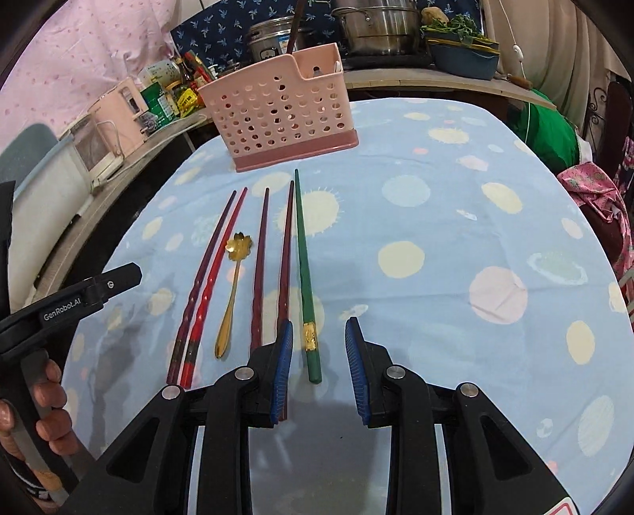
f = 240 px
Q1. how far away is the pink holder at (277,115) from the camera in this shot
A1. 26.1cm

Q2. What's the camera depth reading for the green chopstick at (304,277)?
A2. 18.5cm

Q3. How far does the camera sit from pixel (262,73)?
A3. 21.3cm

